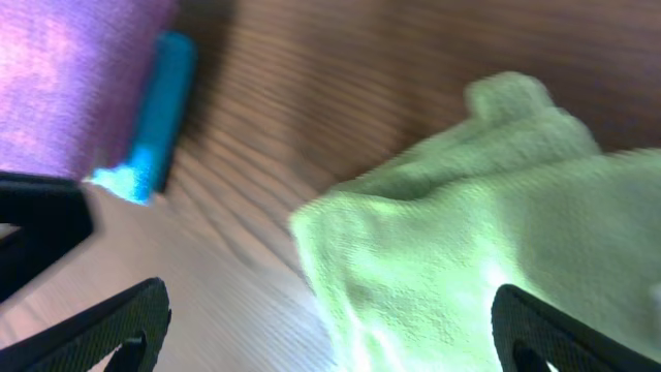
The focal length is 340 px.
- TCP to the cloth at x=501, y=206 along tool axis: 3.8 cm.
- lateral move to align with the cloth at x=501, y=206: Right by 6.4 cm.
